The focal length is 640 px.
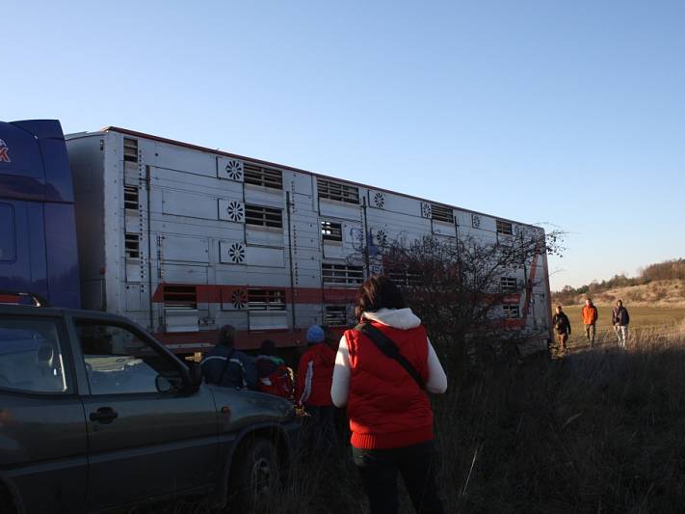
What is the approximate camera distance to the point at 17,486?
11.2 feet

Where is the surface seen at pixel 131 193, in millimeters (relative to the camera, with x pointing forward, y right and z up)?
(7715, -2555, 770)

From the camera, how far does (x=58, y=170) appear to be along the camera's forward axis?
7.06 metres

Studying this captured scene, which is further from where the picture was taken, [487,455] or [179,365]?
[487,455]

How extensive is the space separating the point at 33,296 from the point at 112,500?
54.3 inches

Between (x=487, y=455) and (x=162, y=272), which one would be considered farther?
(x=162, y=272)

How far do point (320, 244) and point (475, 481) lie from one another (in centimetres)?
543

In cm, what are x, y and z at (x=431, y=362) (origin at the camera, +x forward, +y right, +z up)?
(361, 50, -59)

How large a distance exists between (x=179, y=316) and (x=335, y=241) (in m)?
3.41

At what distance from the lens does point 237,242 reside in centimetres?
893

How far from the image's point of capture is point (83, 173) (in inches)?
306

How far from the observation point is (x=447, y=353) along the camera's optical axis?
8792mm

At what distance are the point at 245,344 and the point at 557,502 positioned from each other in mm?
4692

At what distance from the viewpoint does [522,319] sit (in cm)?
1101

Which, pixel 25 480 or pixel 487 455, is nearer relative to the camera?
pixel 25 480

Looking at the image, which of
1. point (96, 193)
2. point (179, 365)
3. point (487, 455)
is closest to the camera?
point (179, 365)

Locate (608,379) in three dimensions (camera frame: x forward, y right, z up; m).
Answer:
(9.89, 4.07, -1.88)

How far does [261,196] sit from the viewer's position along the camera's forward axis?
372 inches

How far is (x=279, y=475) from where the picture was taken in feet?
16.6

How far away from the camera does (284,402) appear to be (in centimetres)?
554

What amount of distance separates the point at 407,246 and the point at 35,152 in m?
6.60

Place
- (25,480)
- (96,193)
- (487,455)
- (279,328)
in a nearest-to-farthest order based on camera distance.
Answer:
(25,480), (487,455), (96,193), (279,328)

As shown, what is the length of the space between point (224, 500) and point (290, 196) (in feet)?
19.3
